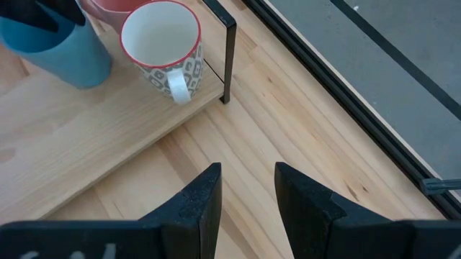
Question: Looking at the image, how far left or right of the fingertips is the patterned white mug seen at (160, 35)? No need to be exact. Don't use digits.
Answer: Ninety-one millimetres to the left

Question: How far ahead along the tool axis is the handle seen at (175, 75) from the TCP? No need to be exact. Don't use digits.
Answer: One hundred forty-seven millimetres

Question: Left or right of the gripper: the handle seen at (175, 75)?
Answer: Left

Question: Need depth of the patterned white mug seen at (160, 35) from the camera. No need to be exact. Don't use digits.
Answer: Two hundred seventy-two millimetres

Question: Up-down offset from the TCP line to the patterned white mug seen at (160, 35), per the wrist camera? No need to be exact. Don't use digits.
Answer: Sixty-five millimetres up

